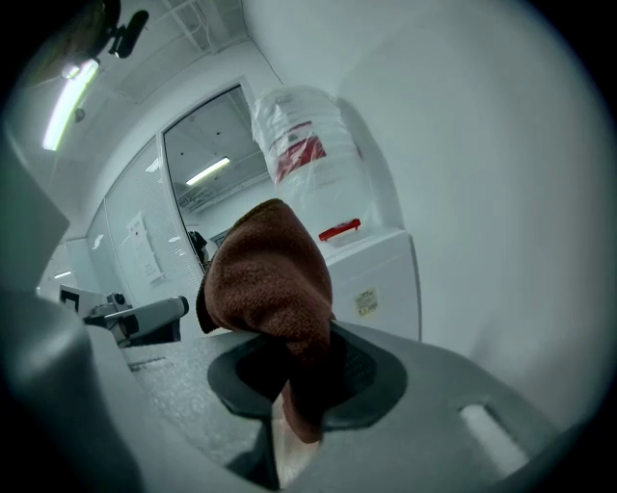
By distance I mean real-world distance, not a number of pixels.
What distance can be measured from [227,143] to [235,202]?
1590 millimetres

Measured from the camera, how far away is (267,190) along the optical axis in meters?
3.78

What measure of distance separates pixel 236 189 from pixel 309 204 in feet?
14.07

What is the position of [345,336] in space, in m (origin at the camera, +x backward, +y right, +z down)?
(-0.076, 0.020, 0.052)

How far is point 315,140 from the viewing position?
276 millimetres

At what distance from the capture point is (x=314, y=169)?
29.4 centimetres

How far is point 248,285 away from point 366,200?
0.34 metres

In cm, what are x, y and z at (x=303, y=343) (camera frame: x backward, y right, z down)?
(-7.4, -0.4, 5.4)

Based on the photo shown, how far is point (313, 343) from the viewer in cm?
7.5

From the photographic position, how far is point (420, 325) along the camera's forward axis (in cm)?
35.3

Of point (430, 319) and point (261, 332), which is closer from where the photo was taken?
point (261, 332)

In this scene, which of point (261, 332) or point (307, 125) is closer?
point (261, 332)

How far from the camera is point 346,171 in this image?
0.30 m

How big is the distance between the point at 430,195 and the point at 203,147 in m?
4.14

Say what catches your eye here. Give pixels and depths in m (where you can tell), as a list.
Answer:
- brown cloth [271, 279]: 0.080 m
- white water dispenser [375, 279]

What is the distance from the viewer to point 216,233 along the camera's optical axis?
3.84m

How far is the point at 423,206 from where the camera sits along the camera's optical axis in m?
0.24

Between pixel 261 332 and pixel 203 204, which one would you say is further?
pixel 203 204
